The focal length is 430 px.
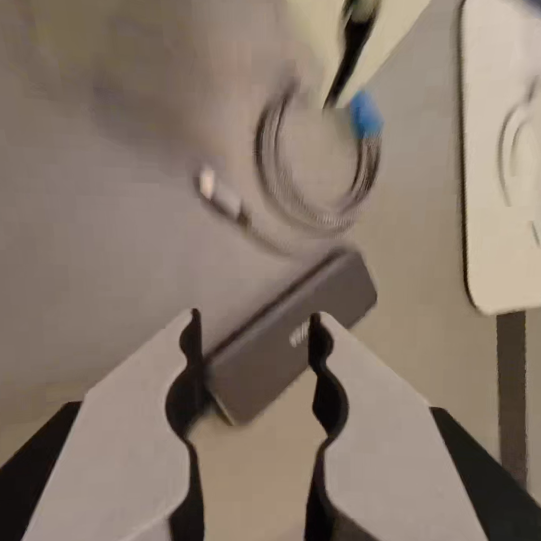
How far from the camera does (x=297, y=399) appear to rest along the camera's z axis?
0.226 m

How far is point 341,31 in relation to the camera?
0.162 meters

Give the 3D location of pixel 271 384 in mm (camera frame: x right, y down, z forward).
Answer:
(1, 58, 205)

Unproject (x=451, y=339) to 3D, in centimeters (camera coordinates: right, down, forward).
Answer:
(13.2, 5.4, 31.1)

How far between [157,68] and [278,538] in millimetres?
234

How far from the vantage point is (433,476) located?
7.2 centimetres

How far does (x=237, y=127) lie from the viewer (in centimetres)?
22.3

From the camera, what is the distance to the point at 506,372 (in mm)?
353

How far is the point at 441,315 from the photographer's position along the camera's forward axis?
1.002ft

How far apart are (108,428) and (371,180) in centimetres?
22.8

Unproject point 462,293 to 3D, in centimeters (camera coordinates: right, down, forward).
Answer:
(14.1, 2.1, 32.3)

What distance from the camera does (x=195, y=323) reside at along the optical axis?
0.131m

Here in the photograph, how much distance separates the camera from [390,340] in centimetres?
27.3

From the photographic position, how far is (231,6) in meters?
0.228
